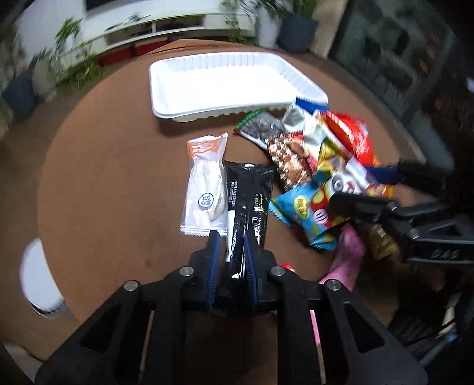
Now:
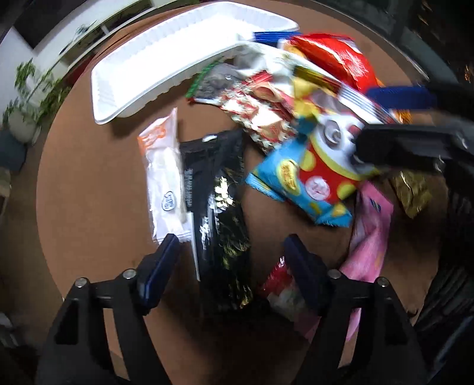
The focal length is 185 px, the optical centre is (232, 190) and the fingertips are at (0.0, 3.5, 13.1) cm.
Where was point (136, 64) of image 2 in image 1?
[189, 80]
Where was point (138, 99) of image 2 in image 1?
[195, 113]
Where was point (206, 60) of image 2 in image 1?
[256, 106]
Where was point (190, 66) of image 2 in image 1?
[241, 106]
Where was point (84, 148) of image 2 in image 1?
[124, 129]
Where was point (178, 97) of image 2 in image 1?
[225, 125]
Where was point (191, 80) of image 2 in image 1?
[238, 115]
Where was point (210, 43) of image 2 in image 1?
[259, 91]
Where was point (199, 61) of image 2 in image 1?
[249, 104]
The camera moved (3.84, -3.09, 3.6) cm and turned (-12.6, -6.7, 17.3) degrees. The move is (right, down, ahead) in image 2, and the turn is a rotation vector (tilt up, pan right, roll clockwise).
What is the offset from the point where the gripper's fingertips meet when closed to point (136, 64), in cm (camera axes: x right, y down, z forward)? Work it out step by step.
Same point in image 1: (189, 80)
Lens distortion: too large to triangulate
Depth by eye ≈ 19.6 cm
Right of the camera ≈ -14.0 cm
Down from the camera ≈ -18.3 cm
Offset = (right, down, depth) − fingertips = (-14.0, -18.3, 19.6) − (0.0, 3.5, 13.1) = (-14.0, -21.8, 6.5) cm
Between the fingers? no
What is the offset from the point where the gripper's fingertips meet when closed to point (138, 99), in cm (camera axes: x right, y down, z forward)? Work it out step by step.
Same point in image 1: (195, 113)
Lens distortion: too large to triangulate
Depth by eye ≈ 14.1 cm
Right of the camera ≈ -8.8 cm
Down from the camera ≈ -8.5 cm
Offset = (right, down, depth) − fingertips = (-8.8, -8.5, 14.1) − (0.0, 3.5, 13.1) = (-8.8, -12.0, 1.0) cm
Between the fingers? no
